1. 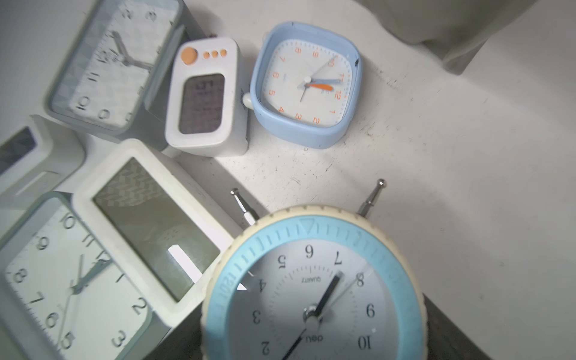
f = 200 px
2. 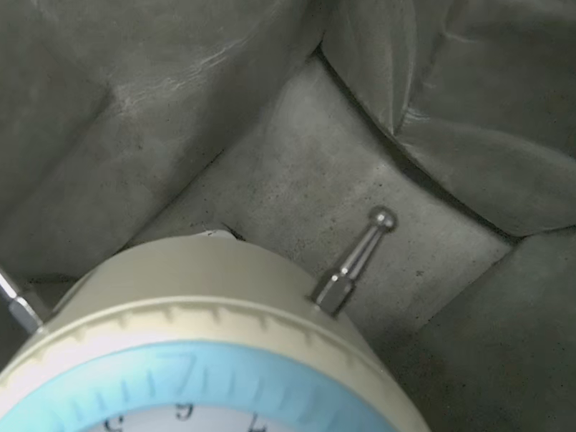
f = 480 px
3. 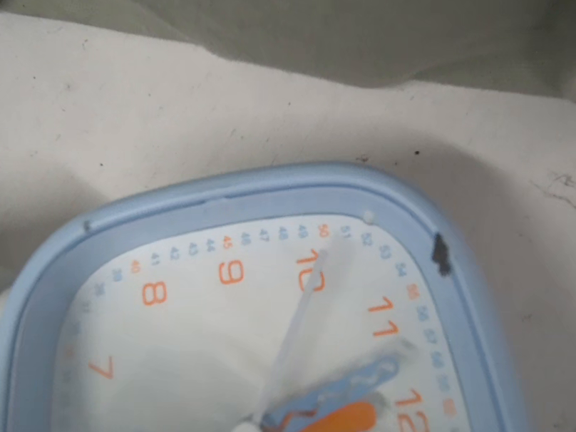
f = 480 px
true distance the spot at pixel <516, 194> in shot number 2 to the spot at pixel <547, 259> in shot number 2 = 39 mm
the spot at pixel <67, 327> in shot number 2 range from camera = 64 mm
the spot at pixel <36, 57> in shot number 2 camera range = 138 mm
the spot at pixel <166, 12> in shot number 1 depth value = 196 mm
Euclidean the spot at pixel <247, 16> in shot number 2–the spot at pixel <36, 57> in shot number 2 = 92 mm
